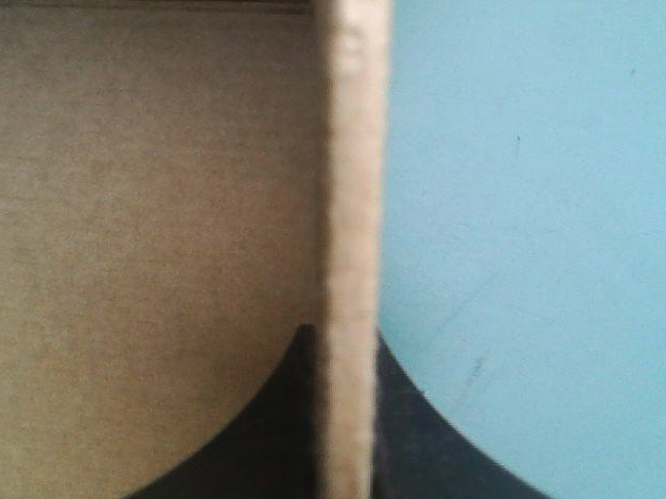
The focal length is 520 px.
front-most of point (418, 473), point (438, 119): point (418, 473)
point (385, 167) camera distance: 341 mm
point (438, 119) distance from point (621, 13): 146 mm
